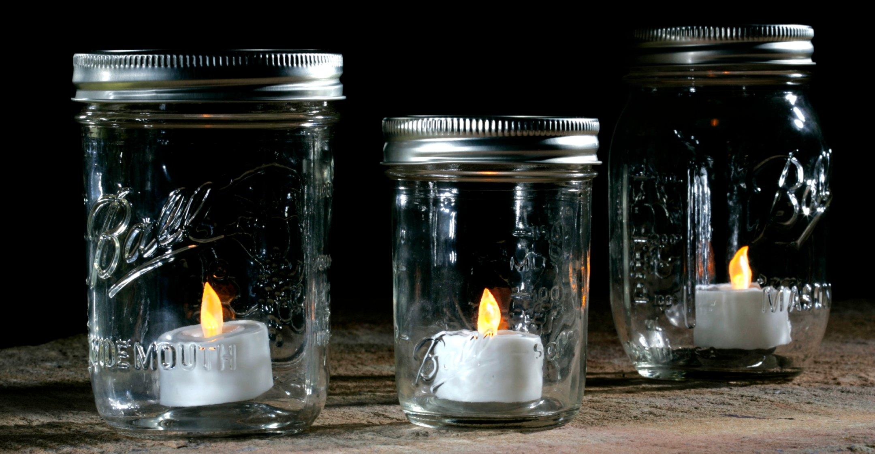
real distance the led tea light candle near column 214, row 359 to the glass mason jar near column 207, row 237: 4.2 cm
the glass mason jar near column 207, row 237 - width: 8.0 cm
the glass mason jar near column 207, row 237 length estimate: 12.7 cm
the led tea light candle near column 214, row 359 depth (from camera): 60.2 cm
est. length of the silver metal jar lid near column 206, row 76: 8.6 cm
width (the led tea light candle near column 214, row 359): 3.7 cm
